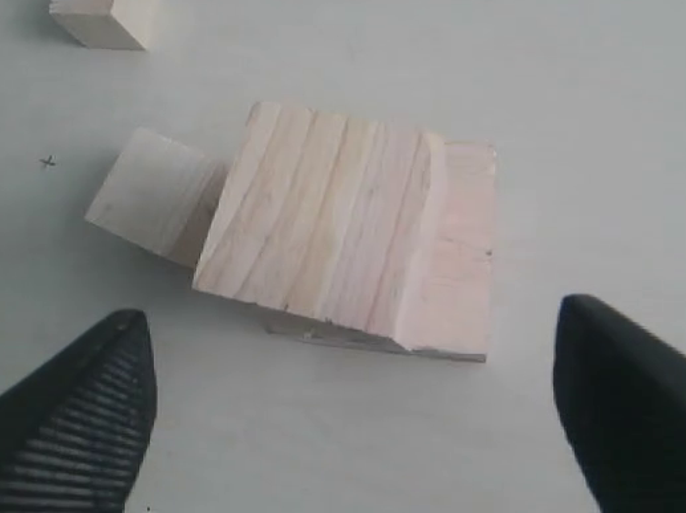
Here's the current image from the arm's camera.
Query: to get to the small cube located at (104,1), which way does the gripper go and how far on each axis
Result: Relative to the jaws and in their own frame, the small cube located at (104,1) is 0.126 m to the left, 0.035 m up and 0.262 m forward.
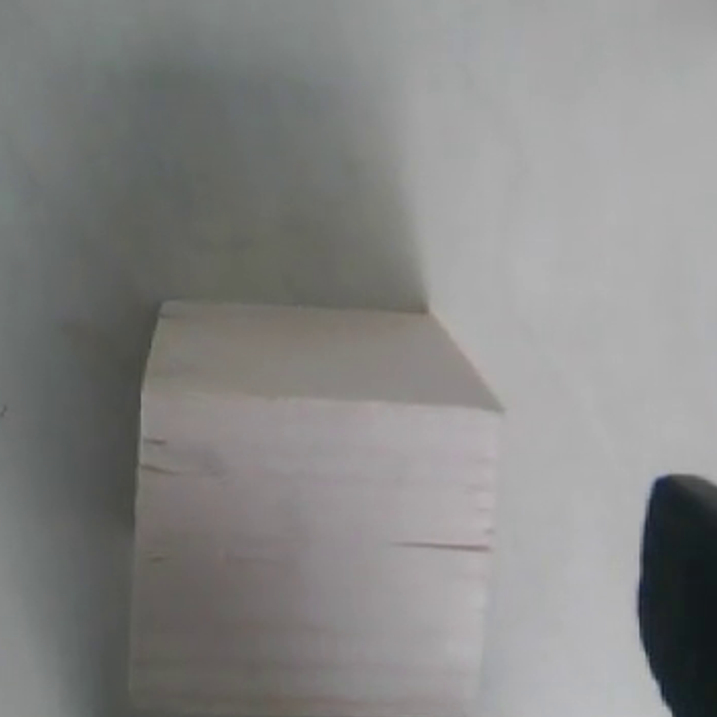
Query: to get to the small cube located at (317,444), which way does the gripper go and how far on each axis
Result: Relative to the jaws and in their own frame, the small cube located at (317,444) is 0.004 m to the right, 0.006 m up and 0.019 m forward.
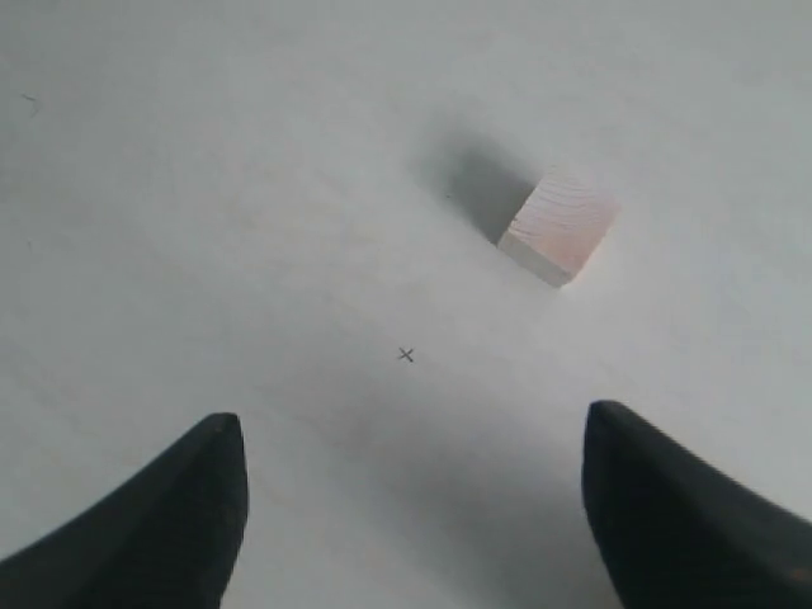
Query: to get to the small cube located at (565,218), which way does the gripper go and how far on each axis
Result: Relative to the jaws and in their own frame, the small cube located at (565,218) is 0.074 m to the right, 0.000 m up and 0.176 m forward.
